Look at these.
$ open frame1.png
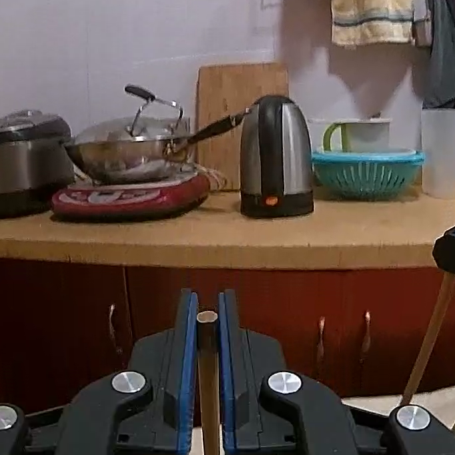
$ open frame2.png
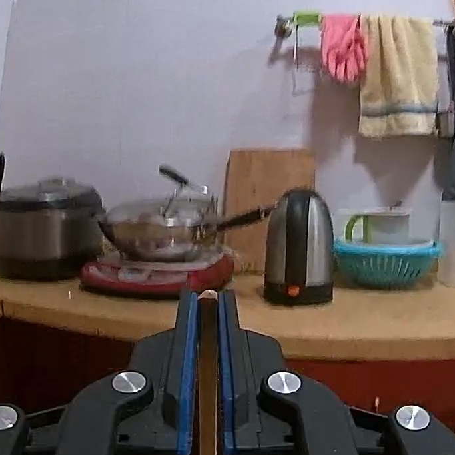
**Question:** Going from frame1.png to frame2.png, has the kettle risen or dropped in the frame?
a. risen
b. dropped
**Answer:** b. dropped

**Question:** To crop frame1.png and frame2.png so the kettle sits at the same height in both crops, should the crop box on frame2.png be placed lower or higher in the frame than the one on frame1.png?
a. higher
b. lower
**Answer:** b. lower

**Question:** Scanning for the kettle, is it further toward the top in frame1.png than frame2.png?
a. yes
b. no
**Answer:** a. yes

